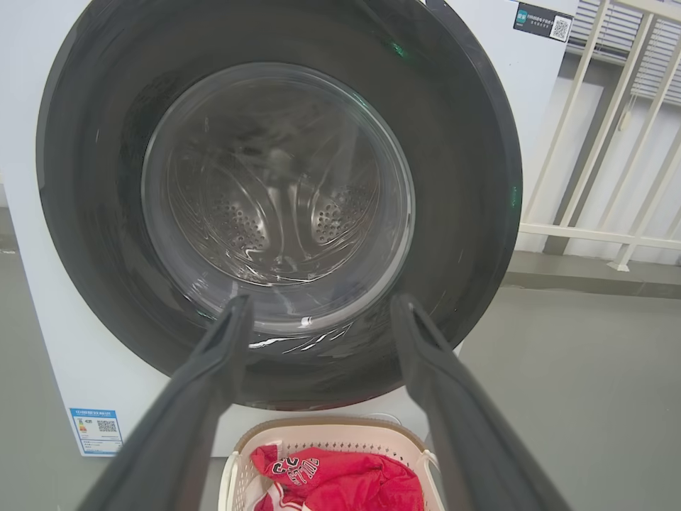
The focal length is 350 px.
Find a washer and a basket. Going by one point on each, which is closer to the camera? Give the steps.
Washer: at (259, 146), depth ≈ 40.6 cm
Basket: at (335, 433), depth ≈ 53.3 cm
Comparison: 40.6 < 53.3
Closer to the camera: washer
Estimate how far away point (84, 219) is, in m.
0.358
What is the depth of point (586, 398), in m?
0.819
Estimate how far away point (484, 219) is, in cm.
35.5
